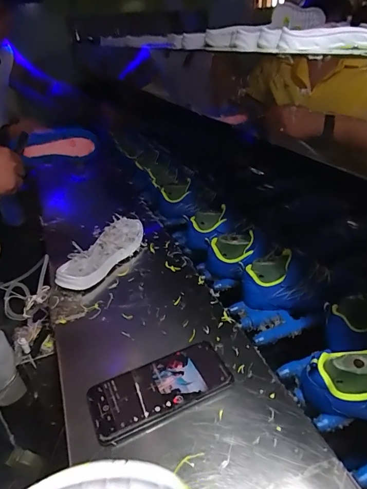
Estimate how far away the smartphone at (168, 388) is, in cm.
41.1
